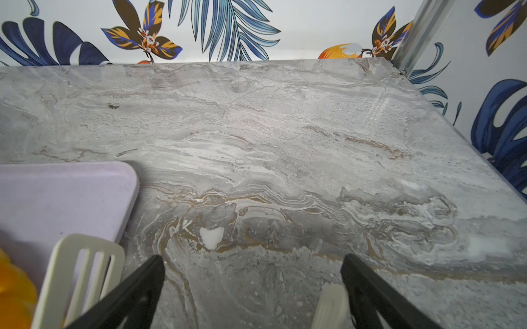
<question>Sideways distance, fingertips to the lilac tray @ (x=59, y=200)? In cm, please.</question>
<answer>left by 19.2</answer>
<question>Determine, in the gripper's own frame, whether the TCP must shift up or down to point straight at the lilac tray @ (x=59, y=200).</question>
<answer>down</answer>
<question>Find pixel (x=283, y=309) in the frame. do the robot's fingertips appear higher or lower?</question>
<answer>higher</answer>
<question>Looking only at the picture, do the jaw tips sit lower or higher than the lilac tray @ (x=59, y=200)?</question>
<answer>lower</answer>
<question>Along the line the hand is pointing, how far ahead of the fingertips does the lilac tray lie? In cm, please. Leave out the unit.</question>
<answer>7.8</answer>
